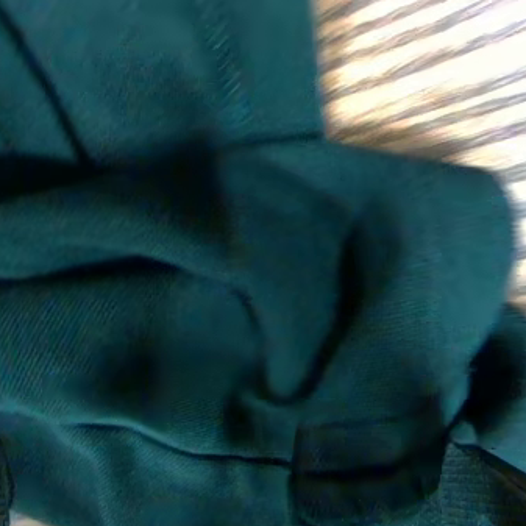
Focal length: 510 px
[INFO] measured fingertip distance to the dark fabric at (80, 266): 5.2 cm
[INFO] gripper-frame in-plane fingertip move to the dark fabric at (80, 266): left 3.3 cm, up 2.9 cm
